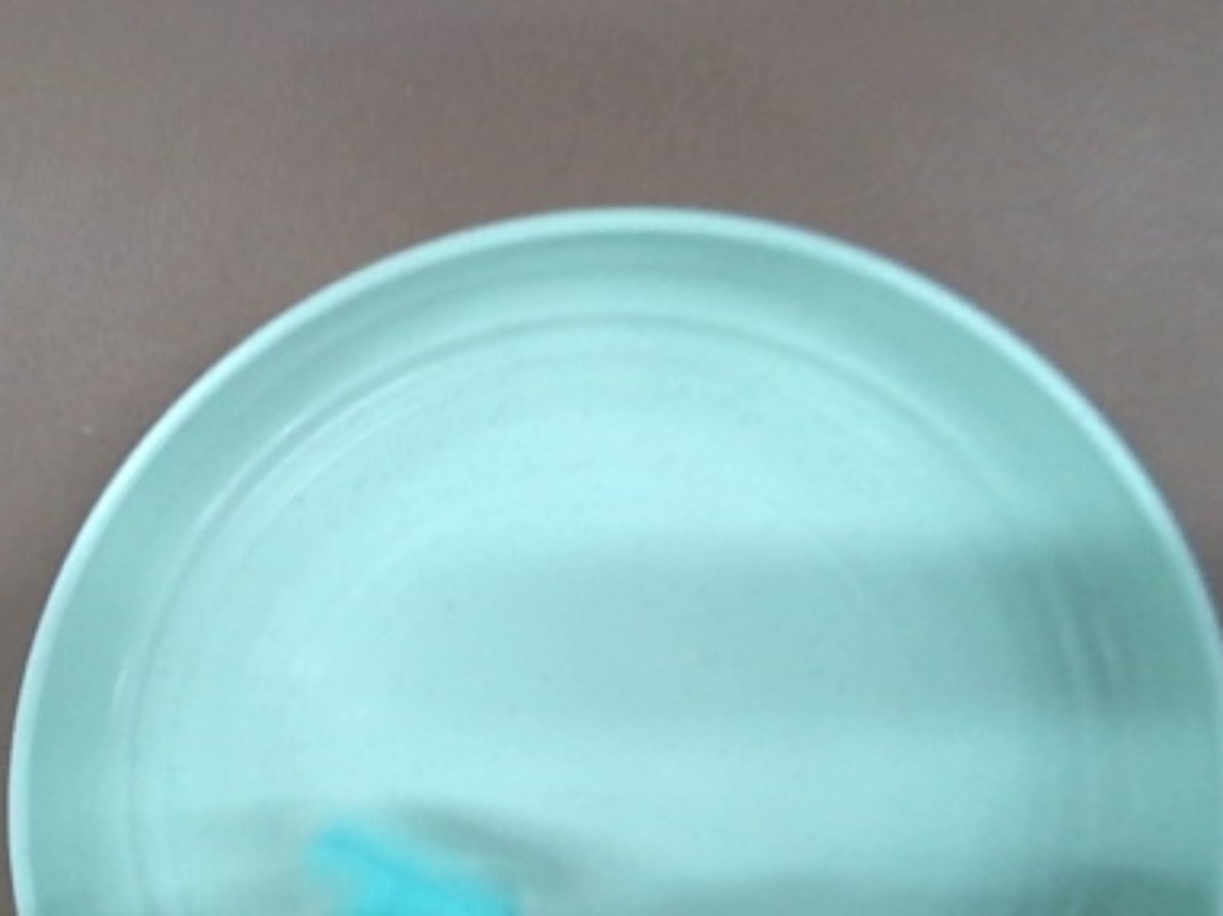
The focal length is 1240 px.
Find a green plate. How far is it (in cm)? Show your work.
Position in the image: (662, 560)
Opposite edges: (16, 885), (1217, 638)
Apparent span = √((1217 - 16)² + (885 - 638)²) = 1226 px
Actual span ≈ 19.5 cm
Depth = focal length × actual span / apparent span = 1240 × 19.5 / 1226 = 19.7 cm
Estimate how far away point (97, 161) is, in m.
0.21
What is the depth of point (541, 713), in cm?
21.6
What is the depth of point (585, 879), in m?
0.22
